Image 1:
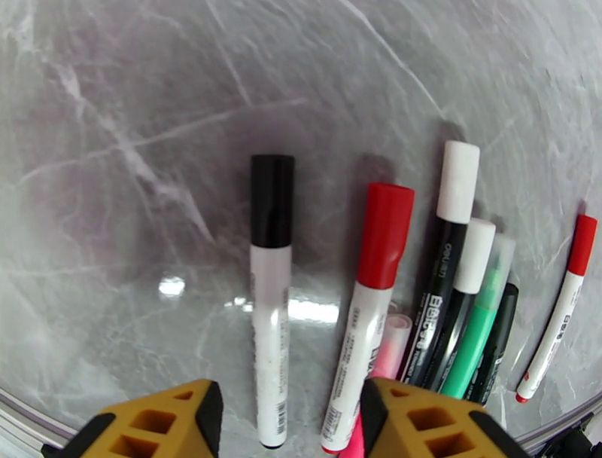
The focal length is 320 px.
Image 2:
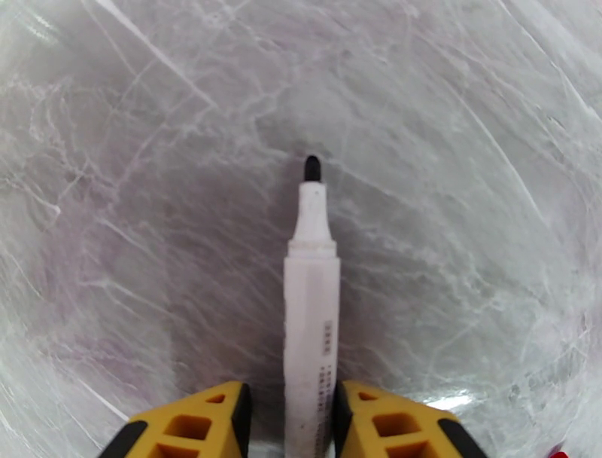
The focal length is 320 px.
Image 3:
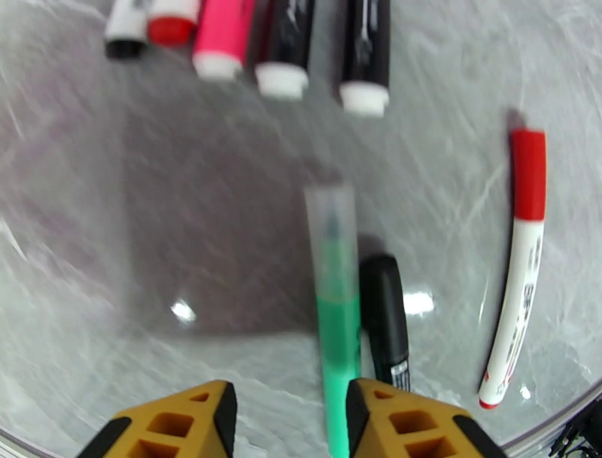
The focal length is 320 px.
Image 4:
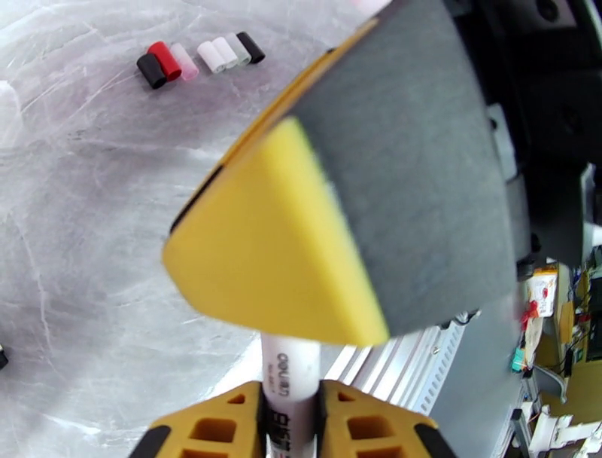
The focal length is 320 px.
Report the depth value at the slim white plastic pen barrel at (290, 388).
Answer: The camera is 74 mm from the slim white plastic pen barrel at (290, 388).
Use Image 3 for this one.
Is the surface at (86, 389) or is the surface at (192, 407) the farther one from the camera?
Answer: The surface at (86, 389) is further.
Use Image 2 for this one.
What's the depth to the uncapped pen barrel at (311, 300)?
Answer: 77 mm from the camera.
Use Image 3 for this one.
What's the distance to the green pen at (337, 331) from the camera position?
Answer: Roughly 103 mm.
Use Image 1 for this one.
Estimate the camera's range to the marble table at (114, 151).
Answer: About 105 mm from the camera.
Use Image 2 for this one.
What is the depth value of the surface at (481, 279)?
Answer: 91 mm or so.
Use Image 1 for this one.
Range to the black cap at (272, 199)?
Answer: 102 mm from the camera.
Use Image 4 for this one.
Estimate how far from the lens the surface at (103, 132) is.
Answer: I'd estimate 189 mm.
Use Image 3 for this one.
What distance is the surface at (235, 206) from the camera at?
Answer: Maybe 103 mm.
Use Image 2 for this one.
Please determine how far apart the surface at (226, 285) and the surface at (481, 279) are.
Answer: Around 82 mm, point to point.
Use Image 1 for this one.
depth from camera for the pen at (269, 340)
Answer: Around 117 mm.
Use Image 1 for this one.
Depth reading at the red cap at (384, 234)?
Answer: 109 mm or so.
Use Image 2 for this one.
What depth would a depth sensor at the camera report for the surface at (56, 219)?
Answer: Maybe 90 mm.
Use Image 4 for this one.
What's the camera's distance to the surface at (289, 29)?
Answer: Somewhere near 320 mm.
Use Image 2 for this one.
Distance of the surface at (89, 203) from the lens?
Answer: It's about 90 mm away.
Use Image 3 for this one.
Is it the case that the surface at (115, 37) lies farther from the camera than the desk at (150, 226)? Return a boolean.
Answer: false
